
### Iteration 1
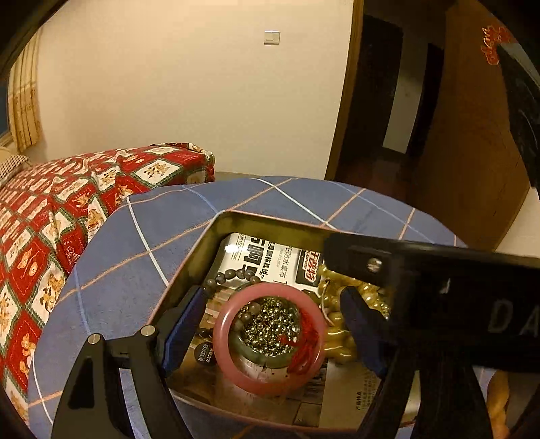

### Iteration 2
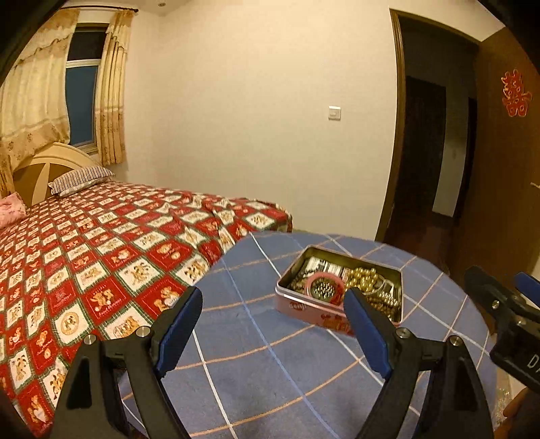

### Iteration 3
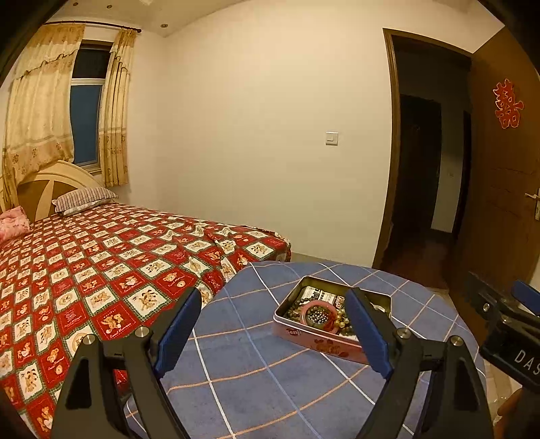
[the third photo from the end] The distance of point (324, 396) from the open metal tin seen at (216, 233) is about 156 millimeters.
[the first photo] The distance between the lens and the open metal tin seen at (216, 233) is 178 millimeters.

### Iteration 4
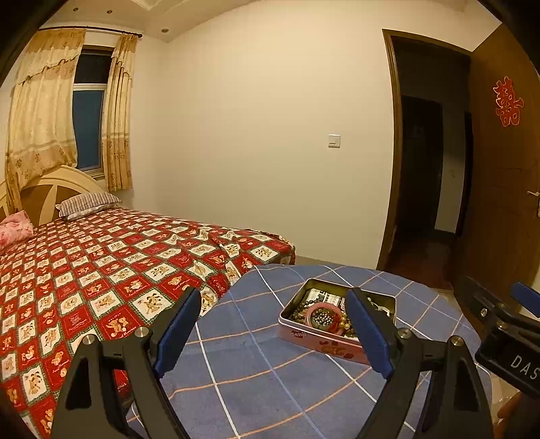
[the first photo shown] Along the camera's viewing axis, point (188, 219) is 223 millimeters out.
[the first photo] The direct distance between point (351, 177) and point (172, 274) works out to 1930 millimeters.
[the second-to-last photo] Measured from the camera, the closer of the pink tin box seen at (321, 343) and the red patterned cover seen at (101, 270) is the pink tin box.
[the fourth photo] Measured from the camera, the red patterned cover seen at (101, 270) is 489 millimeters away.
